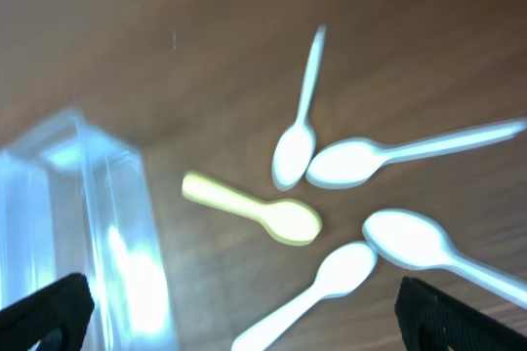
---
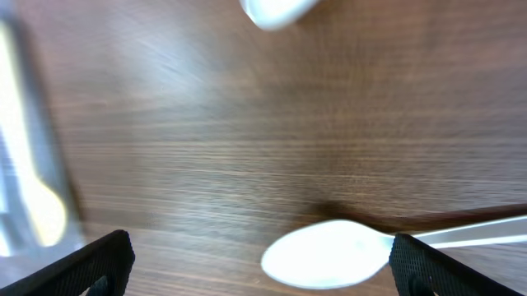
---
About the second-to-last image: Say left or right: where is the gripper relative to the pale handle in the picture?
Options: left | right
left
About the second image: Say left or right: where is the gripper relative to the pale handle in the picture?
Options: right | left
left
